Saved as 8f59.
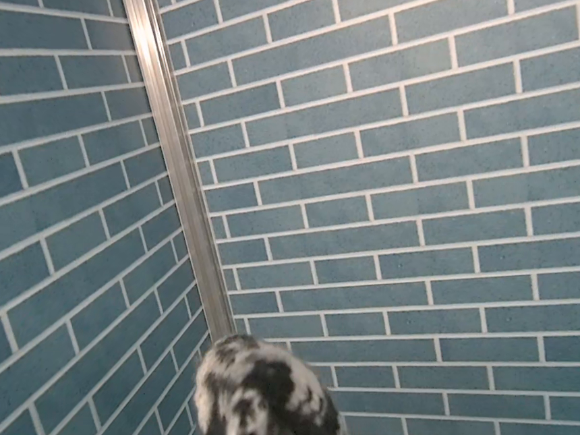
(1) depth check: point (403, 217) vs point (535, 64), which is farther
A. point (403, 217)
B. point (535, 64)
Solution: A. point (403, 217)
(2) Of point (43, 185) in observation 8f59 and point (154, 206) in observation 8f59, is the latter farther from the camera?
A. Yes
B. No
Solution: A. Yes
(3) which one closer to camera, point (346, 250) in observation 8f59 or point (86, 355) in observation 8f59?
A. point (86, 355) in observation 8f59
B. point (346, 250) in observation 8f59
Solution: A. point (86, 355) in observation 8f59
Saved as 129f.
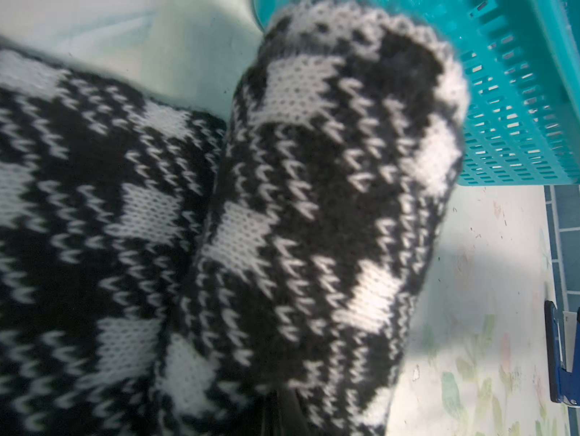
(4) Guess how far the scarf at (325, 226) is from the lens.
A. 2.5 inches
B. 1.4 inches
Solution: A. 2.5 inches
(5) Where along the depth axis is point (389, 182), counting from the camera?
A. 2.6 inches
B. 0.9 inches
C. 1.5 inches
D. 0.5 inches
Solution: A. 2.6 inches
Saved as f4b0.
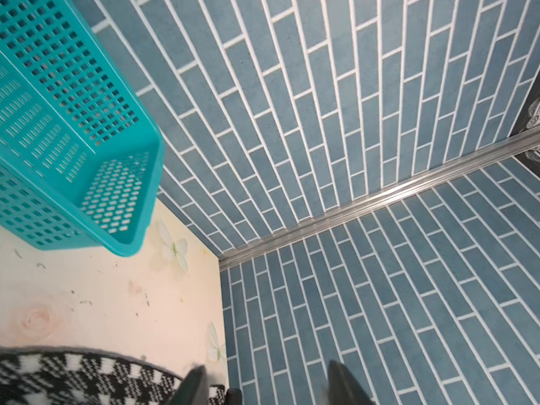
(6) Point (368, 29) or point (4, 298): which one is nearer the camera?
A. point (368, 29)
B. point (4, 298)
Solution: B. point (4, 298)
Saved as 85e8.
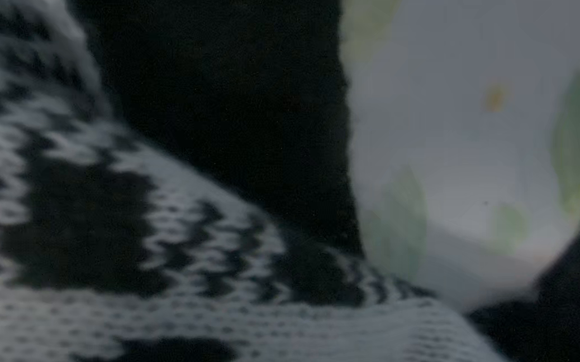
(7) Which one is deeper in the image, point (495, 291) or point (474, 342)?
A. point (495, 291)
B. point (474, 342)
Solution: A. point (495, 291)
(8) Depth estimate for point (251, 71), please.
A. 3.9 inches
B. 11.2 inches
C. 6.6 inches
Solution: A. 3.9 inches
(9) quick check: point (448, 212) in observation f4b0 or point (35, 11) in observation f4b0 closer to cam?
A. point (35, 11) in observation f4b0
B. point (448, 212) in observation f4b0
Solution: A. point (35, 11) in observation f4b0
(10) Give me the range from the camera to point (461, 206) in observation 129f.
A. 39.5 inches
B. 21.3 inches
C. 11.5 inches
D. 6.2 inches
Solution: C. 11.5 inches
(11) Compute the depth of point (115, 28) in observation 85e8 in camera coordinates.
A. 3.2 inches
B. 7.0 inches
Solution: A. 3.2 inches
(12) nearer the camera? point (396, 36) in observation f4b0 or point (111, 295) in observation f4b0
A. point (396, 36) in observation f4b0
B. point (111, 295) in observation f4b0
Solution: B. point (111, 295) in observation f4b0
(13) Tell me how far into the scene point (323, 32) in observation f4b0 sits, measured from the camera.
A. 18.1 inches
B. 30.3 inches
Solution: A. 18.1 inches
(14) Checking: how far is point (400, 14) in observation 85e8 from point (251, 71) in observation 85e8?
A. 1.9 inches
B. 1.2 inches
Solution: A. 1.9 inches
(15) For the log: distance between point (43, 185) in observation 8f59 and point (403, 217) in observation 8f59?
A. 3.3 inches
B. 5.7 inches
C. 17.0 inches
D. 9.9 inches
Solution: C. 17.0 inches
